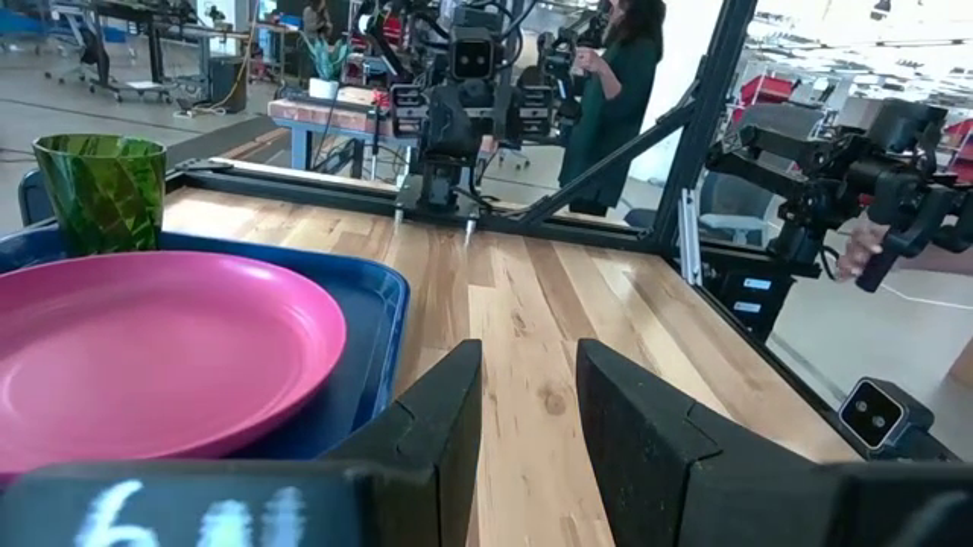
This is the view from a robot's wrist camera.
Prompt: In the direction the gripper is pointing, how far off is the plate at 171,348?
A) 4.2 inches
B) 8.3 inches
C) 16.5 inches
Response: B

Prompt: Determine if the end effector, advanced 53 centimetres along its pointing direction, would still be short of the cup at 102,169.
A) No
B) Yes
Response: A

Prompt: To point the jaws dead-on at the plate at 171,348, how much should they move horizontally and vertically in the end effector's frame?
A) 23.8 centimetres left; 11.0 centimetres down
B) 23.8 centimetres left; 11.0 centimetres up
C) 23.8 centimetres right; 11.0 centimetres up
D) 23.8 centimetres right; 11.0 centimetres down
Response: A

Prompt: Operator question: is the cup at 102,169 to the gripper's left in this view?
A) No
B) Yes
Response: B

